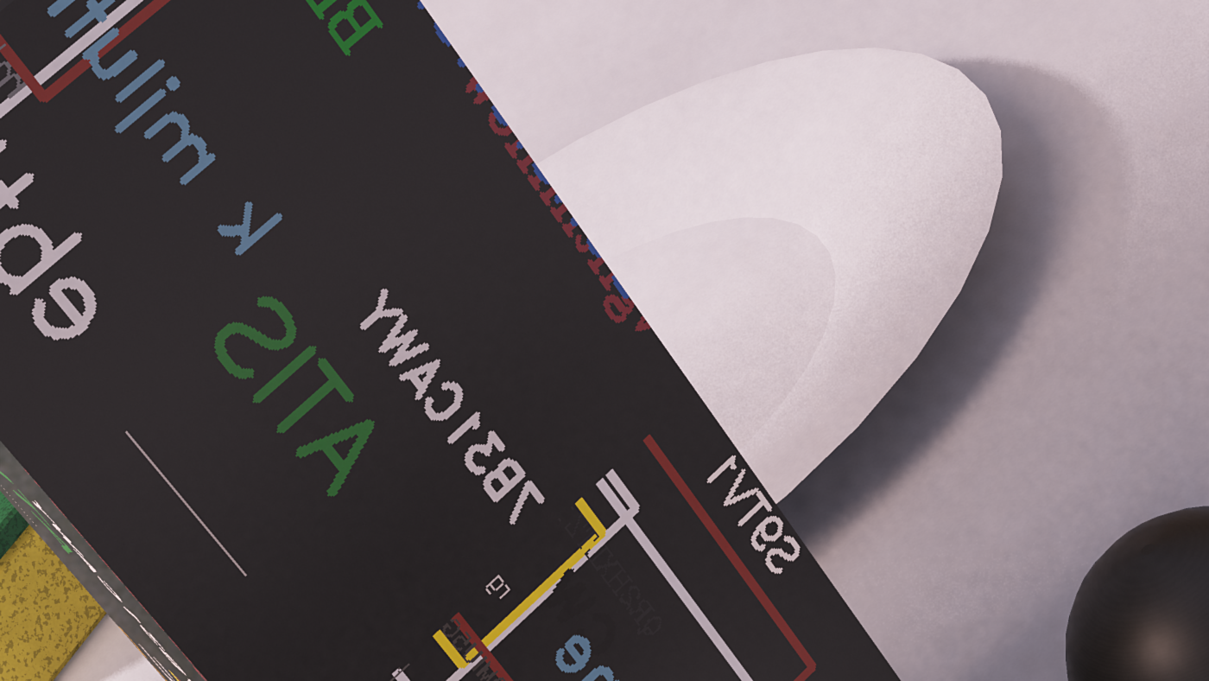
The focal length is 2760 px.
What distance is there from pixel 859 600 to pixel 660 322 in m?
0.138

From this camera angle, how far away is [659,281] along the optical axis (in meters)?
0.645

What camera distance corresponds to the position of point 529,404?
34.7cm

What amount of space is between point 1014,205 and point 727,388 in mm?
72

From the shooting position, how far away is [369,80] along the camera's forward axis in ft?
1.081

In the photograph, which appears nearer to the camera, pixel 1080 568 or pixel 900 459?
pixel 1080 568

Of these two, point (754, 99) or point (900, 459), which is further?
point (754, 99)

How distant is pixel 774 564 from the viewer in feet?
1.207

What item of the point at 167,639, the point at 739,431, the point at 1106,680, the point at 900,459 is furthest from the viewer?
the point at 739,431

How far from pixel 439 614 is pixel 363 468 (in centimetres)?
2.2

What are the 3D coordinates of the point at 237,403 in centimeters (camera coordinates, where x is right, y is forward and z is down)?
(-4.4, 32.9, 0.7)

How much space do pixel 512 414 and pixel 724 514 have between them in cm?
3.5

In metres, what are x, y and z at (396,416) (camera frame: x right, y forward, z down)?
(-0.025, 0.339, 0.009)

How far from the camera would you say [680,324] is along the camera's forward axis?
622 mm

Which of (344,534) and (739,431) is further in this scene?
(739,431)

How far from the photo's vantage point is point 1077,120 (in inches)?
23.67

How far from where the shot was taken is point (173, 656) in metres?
0.351

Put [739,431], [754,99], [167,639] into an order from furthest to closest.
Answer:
[754,99], [739,431], [167,639]

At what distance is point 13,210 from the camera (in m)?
0.312

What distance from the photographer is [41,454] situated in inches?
12.55

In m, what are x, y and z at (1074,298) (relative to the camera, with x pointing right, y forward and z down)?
(0.093, 0.545, -0.008)

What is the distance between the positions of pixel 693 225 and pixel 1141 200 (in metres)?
0.132

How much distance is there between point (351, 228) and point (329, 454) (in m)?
0.028
